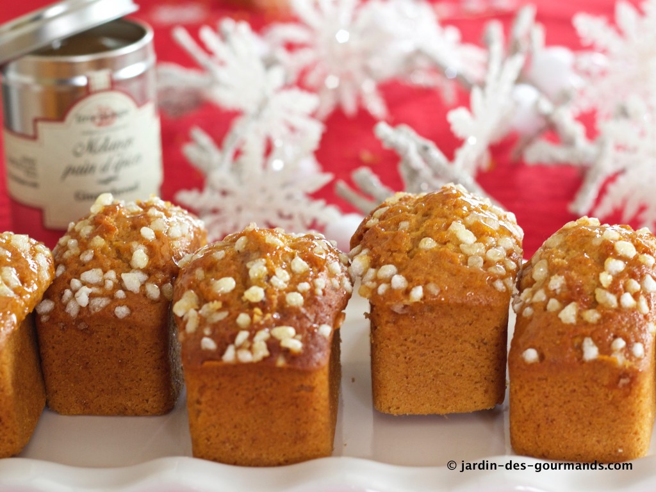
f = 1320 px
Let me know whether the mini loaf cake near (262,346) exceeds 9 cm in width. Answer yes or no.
No
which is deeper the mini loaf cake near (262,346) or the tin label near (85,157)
The tin label
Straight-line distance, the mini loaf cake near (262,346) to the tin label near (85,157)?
14.9 cm
